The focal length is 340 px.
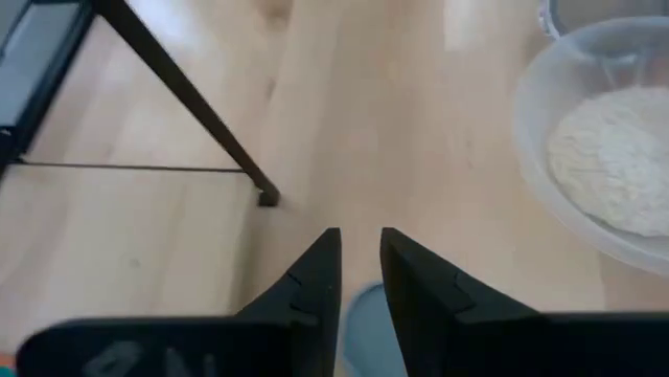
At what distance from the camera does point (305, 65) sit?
0.30 m

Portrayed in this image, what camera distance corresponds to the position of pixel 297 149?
26.9 centimetres

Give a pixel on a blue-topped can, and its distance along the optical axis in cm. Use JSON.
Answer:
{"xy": [367, 327], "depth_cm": 21.0}

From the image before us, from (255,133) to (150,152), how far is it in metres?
0.10

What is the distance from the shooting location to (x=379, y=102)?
0.27m

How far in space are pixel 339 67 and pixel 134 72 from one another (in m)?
0.21

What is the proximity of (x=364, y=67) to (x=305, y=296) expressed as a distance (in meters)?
0.26

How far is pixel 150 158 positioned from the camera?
0.29m

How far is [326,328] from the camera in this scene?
63 mm

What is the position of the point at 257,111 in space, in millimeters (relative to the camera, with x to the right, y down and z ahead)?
(-65, -65, 291)

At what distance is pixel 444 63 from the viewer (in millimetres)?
276

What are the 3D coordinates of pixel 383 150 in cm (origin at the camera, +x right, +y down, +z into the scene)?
(3.8, -2.8, 25.6)

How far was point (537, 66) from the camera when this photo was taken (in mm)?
211

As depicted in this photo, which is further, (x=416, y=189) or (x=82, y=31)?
(x=82, y=31)

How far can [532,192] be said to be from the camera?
0.738ft

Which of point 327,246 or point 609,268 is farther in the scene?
point 609,268

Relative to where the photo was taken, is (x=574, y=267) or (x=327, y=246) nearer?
(x=327, y=246)

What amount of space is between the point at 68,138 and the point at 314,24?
257 millimetres
